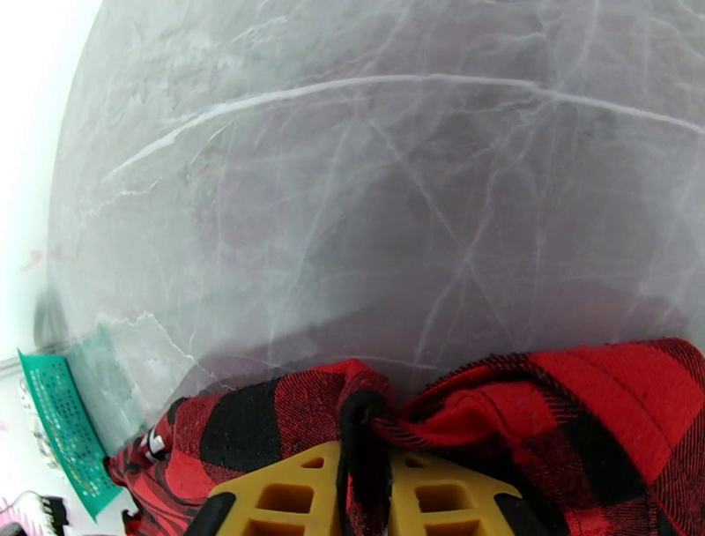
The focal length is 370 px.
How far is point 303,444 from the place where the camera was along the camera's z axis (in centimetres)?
10.1

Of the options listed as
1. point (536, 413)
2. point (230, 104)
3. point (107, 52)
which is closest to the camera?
point (536, 413)

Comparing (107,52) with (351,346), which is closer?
(351,346)

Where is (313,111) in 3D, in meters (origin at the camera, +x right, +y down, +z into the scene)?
(-0.014, -0.045, 0.099)

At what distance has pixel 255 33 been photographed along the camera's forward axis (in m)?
0.10

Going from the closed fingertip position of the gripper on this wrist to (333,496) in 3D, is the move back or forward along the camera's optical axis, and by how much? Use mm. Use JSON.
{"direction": "back", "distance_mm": 28}

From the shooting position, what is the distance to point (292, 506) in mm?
70

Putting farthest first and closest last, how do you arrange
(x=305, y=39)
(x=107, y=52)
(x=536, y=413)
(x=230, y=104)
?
(x=107, y=52), (x=230, y=104), (x=305, y=39), (x=536, y=413)

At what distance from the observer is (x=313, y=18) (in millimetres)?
92

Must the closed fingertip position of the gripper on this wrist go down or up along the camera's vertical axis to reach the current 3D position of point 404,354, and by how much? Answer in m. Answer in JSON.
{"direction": "up", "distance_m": 0.027}

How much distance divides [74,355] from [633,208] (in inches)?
24.37

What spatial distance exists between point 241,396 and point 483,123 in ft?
0.38

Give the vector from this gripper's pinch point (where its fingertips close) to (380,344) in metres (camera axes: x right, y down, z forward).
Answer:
(0.002, -0.029, 0.011)

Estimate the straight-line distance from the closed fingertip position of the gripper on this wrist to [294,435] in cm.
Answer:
2.7

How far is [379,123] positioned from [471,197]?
0.099ft

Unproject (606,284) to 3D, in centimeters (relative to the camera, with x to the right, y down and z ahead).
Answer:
(5.2, 0.3, 6.6)

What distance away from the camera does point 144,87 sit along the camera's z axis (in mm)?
154

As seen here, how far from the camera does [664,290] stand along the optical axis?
5.9 cm

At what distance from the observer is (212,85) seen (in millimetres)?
121

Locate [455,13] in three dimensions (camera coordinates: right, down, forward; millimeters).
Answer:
(22, -62, 71)

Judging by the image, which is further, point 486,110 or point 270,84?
point 270,84

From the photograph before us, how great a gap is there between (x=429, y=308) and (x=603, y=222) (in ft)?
0.15

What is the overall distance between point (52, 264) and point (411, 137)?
1.923ft

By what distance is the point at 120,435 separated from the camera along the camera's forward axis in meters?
0.33

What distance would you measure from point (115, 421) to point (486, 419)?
1.434 ft

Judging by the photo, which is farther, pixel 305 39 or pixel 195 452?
pixel 195 452

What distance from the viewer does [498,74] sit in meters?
0.07
